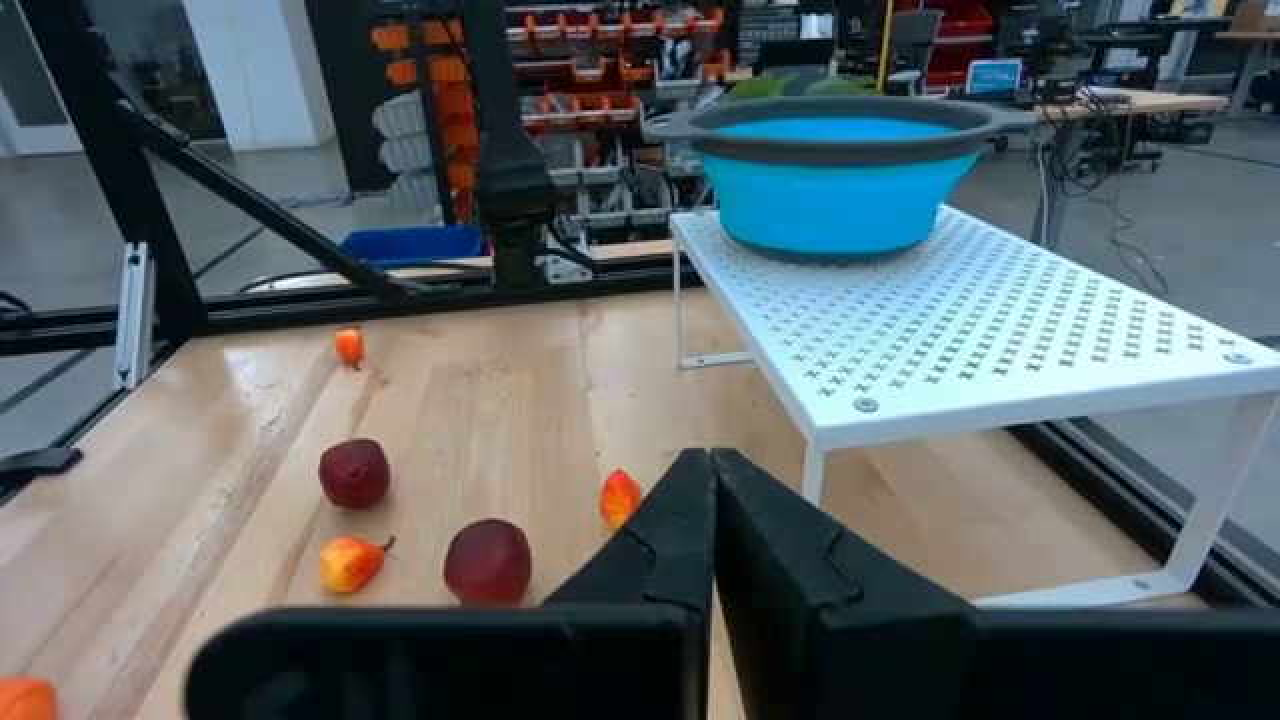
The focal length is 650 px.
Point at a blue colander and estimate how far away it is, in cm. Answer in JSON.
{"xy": [837, 171], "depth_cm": 34.9}
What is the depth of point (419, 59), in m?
2.39
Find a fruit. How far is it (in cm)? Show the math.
Position in the image: (487, 559)
Endpoints: (447, 562), (531, 562)
Span in the image = 531 - 447 = 84 px
Real span ≈ 4.4 cm
Depth = focal length * real span / span in the image = 650 * 4.4 / 84 = 34.0 cm
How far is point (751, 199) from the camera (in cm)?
38.9
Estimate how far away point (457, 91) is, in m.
2.46
